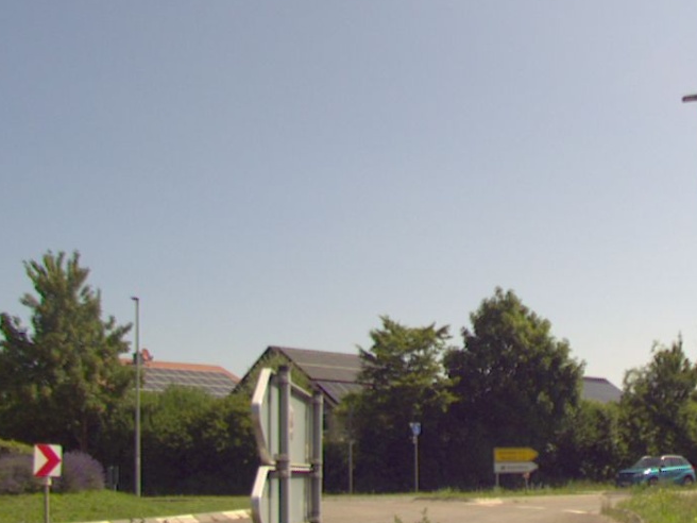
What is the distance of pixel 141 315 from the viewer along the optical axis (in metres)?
43.6

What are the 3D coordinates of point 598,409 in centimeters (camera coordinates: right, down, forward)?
(1250, 712, 5160)

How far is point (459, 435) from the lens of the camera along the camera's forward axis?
47650 millimetres

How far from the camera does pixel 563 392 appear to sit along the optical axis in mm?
50526

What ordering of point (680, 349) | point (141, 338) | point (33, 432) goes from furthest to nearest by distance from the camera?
1. point (680, 349)
2. point (33, 432)
3. point (141, 338)

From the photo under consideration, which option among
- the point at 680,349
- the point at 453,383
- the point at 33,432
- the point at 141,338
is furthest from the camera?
the point at 680,349

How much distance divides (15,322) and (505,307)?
21.8 meters

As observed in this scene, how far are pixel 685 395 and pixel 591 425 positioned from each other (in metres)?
7.44

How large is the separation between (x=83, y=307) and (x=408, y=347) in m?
14.7

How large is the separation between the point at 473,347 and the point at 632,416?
32.8 feet

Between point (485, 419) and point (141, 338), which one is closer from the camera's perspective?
point (141, 338)

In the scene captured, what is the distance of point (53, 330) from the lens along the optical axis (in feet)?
159

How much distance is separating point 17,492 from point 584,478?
35.1m

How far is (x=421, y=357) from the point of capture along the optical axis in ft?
159

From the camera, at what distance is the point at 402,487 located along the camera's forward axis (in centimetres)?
4708

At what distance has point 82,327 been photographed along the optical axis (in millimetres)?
49141

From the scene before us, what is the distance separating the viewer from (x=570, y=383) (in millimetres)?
47985

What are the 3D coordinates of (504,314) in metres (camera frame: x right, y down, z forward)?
(7.29, 2.37, 48.92)

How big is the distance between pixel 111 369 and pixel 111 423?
2.48m

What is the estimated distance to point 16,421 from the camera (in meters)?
48.9

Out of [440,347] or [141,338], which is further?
[440,347]

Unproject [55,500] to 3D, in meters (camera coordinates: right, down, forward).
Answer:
(-5.66, 4.53, 20.92)

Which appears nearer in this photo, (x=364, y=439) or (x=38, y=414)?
(x=38, y=414)
